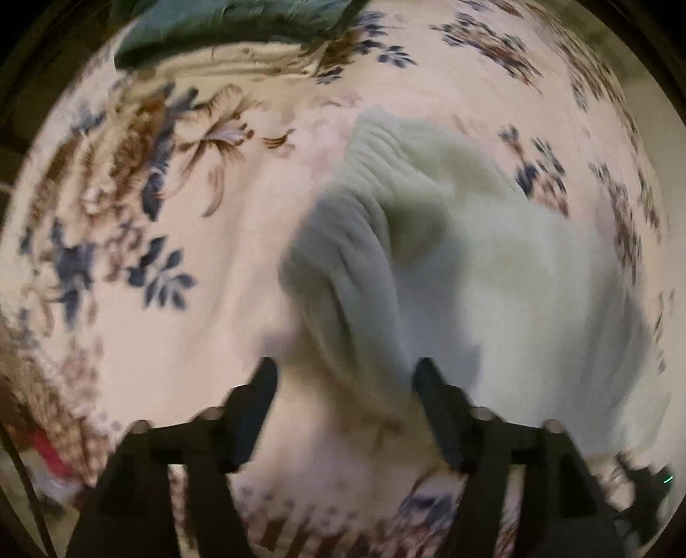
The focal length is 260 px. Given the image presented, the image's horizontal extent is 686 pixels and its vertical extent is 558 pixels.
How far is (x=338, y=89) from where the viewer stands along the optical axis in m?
0.206

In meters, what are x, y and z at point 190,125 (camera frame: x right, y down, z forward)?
(-0.153, -0.160, 0.185)

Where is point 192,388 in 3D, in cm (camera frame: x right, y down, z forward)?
(-13.0, 8.5, 18.2)

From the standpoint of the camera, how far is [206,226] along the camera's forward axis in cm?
18.3

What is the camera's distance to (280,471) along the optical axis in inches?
7.25

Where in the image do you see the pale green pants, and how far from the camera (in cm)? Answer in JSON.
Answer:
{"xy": [493, 279], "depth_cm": 18.3}

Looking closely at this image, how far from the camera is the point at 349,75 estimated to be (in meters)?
0.210

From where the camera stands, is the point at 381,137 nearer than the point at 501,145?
Yes

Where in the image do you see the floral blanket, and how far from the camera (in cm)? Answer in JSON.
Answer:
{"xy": [179, 343], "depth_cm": 18.1}

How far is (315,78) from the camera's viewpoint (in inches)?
8.15

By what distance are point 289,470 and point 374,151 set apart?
0.257m

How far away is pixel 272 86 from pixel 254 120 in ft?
0.173

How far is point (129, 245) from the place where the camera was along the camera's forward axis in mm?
174

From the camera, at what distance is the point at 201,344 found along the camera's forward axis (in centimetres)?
18.4

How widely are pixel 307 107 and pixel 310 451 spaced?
0.307m

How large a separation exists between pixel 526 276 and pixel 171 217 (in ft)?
1.006

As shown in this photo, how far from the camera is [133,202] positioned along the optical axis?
17.5 cm
